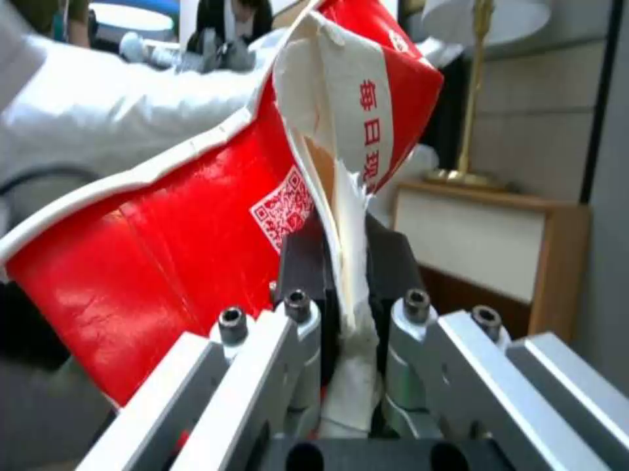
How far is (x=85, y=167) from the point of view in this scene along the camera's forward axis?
0.475 m

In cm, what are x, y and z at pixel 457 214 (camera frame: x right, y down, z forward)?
(33.6, -3.8, 76.3)

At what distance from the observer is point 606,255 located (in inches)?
31.25

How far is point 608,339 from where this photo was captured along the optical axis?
2.611ft

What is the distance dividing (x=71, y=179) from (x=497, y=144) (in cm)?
107.3

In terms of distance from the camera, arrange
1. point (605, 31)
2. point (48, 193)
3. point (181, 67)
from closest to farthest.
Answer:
point (48, 193), point (181, 67), point (605, 31)

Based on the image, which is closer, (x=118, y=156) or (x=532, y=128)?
(x=118, y=156)

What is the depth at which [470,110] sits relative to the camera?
0.887 meters

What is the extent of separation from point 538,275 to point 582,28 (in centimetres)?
54.0

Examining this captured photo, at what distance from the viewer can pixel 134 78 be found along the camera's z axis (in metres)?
0.509

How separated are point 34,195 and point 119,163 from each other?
0.375 feet

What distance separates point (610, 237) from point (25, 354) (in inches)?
48.42

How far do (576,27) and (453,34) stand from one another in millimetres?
295

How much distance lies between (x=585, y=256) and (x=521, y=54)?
45.7cm

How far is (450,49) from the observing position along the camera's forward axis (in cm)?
102.3

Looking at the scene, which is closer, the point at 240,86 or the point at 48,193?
the point at 48,193

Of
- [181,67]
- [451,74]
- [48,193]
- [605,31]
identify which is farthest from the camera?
[451,74]

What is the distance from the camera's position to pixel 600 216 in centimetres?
80.0

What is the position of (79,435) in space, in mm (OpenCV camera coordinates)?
(-418, 265, 555)

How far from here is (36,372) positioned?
1.649ft

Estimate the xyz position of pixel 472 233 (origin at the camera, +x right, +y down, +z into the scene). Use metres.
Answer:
(0.360, -0.004, 0.734)

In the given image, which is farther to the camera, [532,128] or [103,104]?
[532,128]

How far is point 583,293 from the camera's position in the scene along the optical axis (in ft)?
2.728
